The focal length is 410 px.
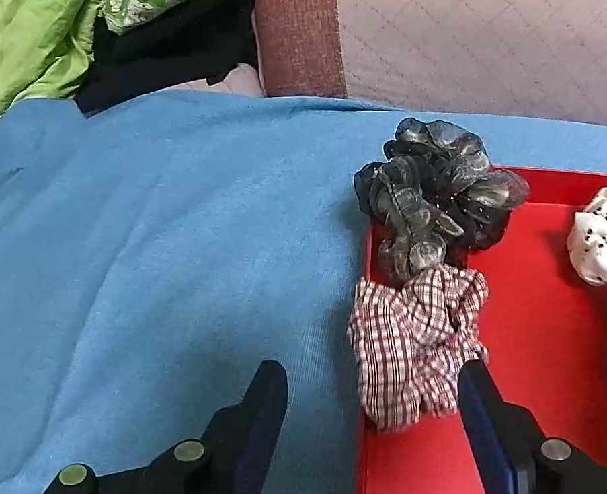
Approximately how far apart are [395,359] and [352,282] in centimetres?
9.6

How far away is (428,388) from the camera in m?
0.179

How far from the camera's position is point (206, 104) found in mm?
415

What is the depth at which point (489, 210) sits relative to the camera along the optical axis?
0.226 meters

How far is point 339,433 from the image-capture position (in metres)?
0.202

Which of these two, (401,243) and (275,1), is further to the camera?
(275,1)

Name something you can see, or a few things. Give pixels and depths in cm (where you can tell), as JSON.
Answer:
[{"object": "grey sheer scrunchie", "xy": [435, 198], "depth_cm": 22.3}, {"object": "red tray", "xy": [552, 373], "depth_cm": 19.8}, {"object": "red-checked scrunchie", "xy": [418, 342]}]

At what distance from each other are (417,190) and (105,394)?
0.225 metres

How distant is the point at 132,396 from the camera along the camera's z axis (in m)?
0.229

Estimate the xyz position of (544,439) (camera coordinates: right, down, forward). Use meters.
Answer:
(0.049, 0.041, 0.069)

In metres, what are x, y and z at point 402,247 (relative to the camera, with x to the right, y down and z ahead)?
(0.053, 0.000, 0.216)

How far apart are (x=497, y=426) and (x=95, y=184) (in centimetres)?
38.8

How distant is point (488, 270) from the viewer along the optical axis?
249mm

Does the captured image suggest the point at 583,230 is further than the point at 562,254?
No

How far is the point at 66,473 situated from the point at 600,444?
241 mm

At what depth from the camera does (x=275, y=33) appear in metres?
0.402

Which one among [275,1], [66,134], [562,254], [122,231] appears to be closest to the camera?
[562,254]

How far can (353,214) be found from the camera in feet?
0.987
